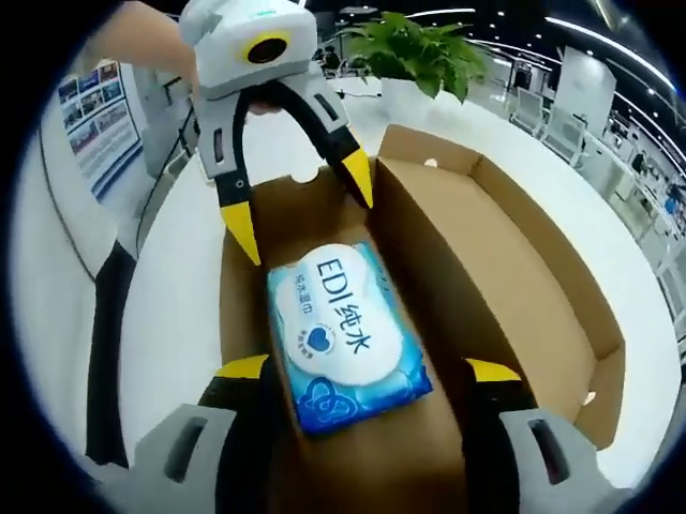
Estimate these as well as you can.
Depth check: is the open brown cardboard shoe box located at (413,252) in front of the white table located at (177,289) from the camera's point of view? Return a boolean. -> True
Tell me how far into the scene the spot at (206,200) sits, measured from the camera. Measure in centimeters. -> Roughly 34.0 centimeters
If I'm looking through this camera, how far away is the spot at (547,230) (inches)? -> Roughly 7.2 inches
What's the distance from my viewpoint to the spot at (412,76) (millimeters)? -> Roughly 384 millimeters
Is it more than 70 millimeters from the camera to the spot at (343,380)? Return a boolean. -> True
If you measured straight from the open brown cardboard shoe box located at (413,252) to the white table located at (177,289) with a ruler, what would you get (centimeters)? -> Roughly 29.3 centimeters
